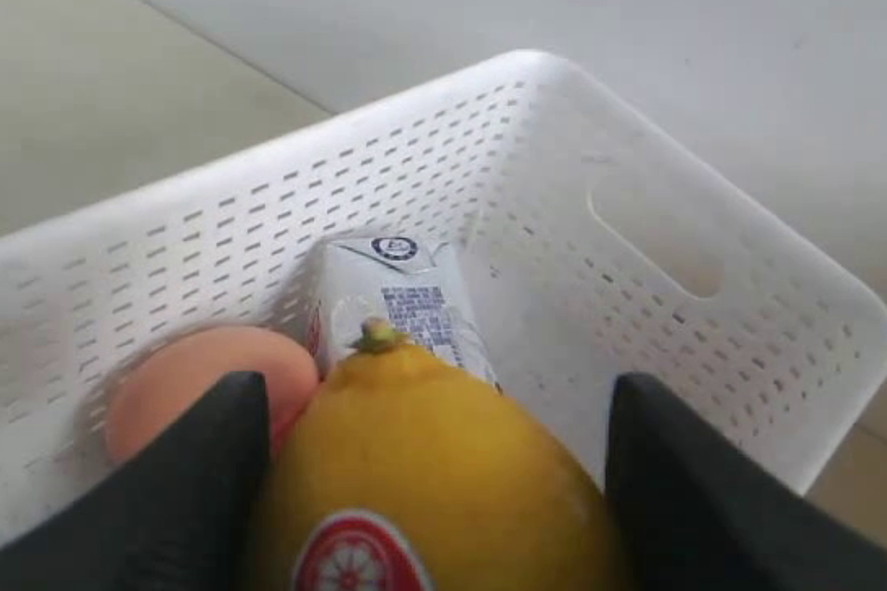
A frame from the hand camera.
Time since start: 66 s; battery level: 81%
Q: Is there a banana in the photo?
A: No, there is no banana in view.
Q: How far past the fingertips, in the pointing direction, is the small carton @ 391,298?
A: approx. 10.9 centimeters
Q: how far sideways is the small carton @ 391,298 from the tool tip
A: left: 1.3 centimeters
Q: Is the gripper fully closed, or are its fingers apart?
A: open, fingers apart around the fruit
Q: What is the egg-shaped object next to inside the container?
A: a small white carton
Q: which way to nudge the arm for the white perforated basket @ 699,259, left or right
A: right
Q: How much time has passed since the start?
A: 66 s
